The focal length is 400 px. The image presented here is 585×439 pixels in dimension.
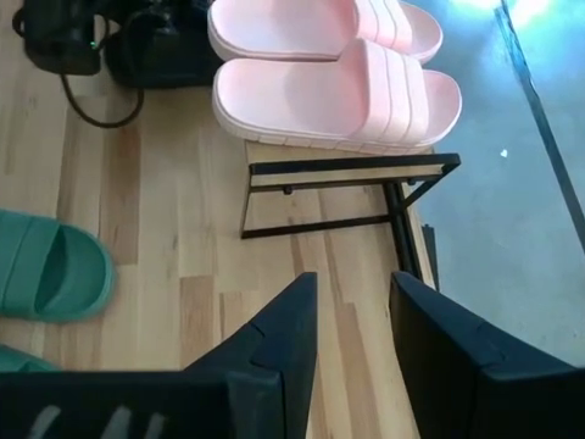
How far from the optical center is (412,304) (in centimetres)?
8.4

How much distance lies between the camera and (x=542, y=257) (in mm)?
1543

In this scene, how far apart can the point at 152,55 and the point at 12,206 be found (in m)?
0.24

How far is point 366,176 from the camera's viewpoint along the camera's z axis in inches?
14.68

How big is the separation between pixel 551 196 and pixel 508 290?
0.53 metres

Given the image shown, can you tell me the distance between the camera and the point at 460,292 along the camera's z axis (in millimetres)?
1430

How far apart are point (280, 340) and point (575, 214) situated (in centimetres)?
202.6

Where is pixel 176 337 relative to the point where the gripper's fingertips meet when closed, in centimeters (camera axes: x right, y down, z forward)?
(-14.5, 11.0, 33.4)

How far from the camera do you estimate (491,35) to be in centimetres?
198.7

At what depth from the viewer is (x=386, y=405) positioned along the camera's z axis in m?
0.45

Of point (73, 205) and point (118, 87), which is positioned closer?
point (73, 205)

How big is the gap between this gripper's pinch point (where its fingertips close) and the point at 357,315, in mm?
390

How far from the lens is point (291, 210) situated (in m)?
0.52

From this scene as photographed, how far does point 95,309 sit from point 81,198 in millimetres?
138

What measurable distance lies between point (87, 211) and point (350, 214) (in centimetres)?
31.9

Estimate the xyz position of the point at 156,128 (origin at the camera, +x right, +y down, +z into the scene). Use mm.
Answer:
(-175, -118, 528)

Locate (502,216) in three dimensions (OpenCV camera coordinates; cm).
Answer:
(87.7, -1.3, 158.4)

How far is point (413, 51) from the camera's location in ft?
1.32

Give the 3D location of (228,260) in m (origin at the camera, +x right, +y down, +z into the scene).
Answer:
(-0.075, 0.049, 0.480)

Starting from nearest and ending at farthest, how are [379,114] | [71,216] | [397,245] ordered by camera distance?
[379,114] < [71,216] < [397,245]

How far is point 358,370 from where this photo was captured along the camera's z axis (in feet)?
1.50

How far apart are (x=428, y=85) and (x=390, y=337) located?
0.29 metres

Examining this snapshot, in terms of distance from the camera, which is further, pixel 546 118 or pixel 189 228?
pixel 546 118

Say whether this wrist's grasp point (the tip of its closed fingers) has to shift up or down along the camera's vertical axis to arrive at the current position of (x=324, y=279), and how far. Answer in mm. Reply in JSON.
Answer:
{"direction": "down", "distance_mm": 56}

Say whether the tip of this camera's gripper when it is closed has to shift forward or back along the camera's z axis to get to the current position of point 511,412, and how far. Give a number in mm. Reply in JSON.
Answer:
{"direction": "back", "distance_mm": 59}

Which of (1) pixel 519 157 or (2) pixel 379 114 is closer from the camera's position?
(2) pixel 379 114

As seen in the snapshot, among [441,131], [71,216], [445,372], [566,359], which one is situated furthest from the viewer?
[566,359]
